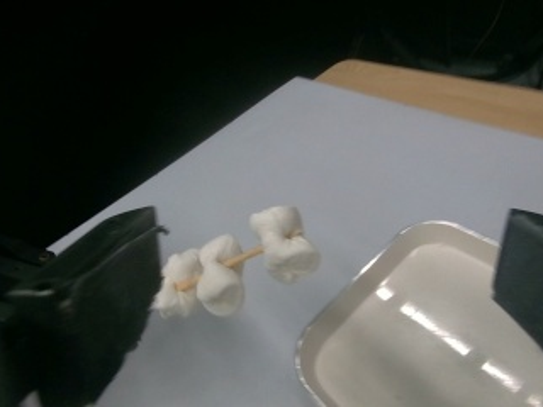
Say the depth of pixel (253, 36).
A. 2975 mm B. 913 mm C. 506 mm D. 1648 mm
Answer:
B
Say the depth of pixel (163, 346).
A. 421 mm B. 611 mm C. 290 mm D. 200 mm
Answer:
C
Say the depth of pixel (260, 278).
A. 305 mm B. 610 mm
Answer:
A
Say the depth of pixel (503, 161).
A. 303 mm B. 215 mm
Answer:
A
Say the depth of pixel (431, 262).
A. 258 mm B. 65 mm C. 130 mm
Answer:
A
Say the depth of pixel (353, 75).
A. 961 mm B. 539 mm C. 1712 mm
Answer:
B
